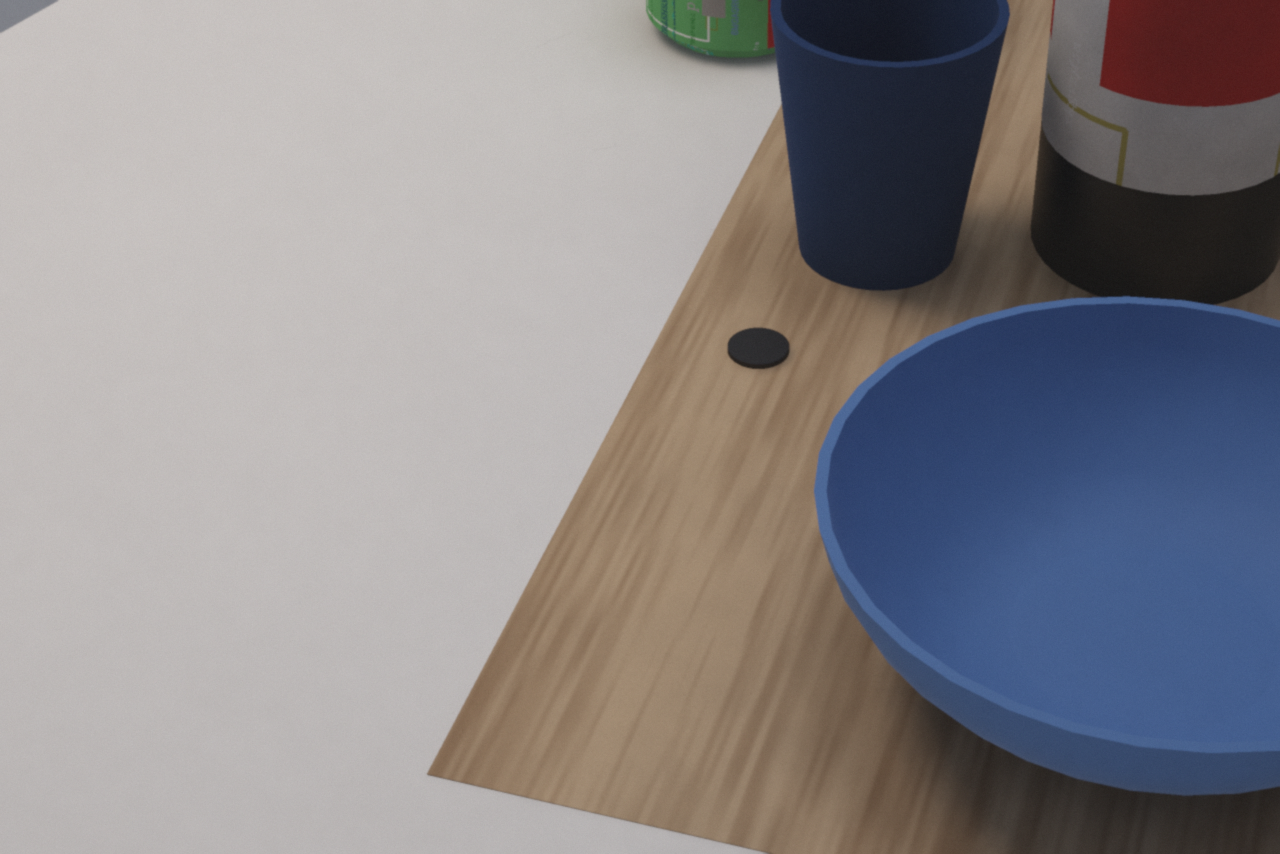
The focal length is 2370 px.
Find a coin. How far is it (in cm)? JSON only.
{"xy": [758, 348], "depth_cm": 68.7}
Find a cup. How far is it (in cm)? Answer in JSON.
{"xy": [884, 129], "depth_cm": 66.9}
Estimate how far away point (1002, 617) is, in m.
0.593
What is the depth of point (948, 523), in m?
0.609
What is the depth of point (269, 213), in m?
0.752
